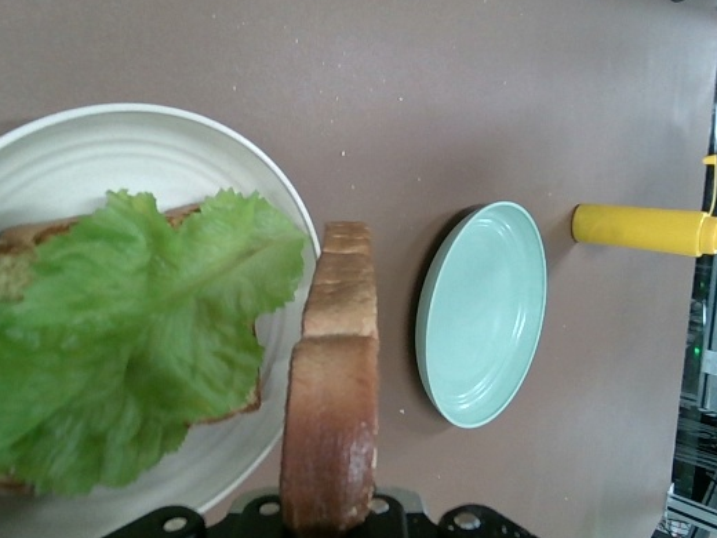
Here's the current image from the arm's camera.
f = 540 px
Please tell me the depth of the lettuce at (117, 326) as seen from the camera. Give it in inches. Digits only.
8.6

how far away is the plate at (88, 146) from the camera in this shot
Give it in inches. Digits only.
9.0

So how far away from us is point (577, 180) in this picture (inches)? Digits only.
25.2

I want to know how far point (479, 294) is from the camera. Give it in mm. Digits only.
495

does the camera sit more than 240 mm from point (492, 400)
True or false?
True

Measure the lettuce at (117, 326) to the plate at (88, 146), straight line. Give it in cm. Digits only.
7.9

